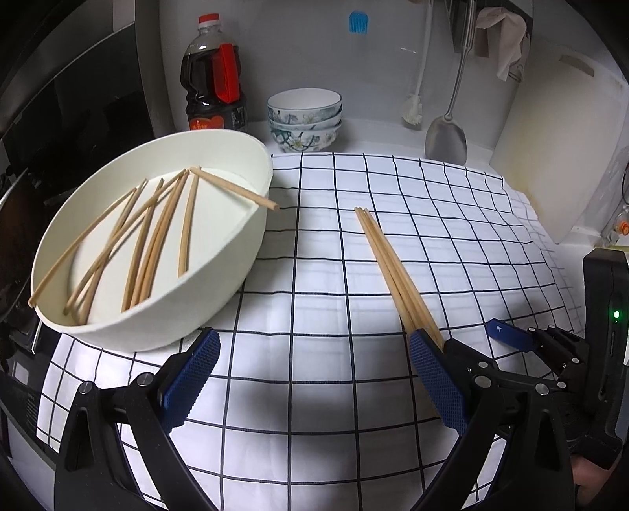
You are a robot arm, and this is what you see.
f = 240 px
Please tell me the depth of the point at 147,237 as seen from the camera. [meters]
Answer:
0.213 m.
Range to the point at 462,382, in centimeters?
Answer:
6.6 cm.
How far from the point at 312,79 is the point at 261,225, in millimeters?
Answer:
338 mm.
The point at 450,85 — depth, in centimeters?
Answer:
32.3 cm.
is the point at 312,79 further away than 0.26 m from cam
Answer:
Yes.
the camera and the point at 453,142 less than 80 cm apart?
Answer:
Yes.
